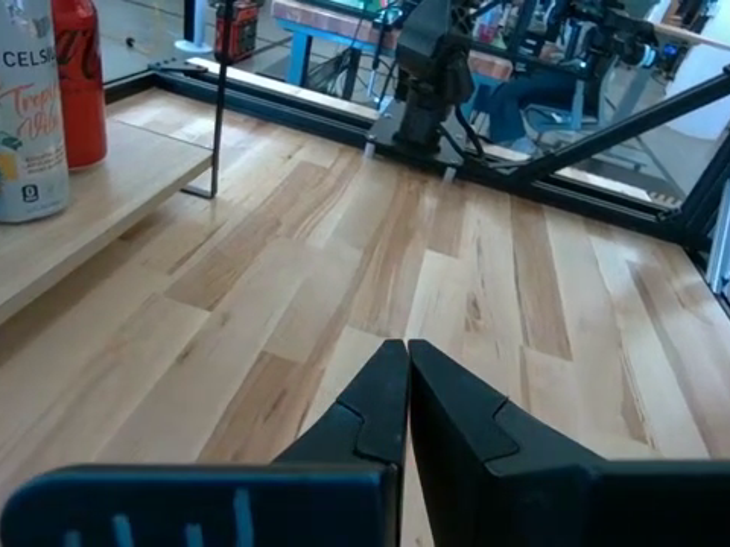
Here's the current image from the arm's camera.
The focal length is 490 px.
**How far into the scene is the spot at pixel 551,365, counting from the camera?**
Around 0.373 meters

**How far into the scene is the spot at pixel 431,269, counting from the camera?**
Around 0.446 meters

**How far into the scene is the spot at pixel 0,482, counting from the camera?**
Around 0.216 meters

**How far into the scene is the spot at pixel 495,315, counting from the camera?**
Around 0.409 meters

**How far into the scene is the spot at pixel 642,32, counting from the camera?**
Around 1.482 meters

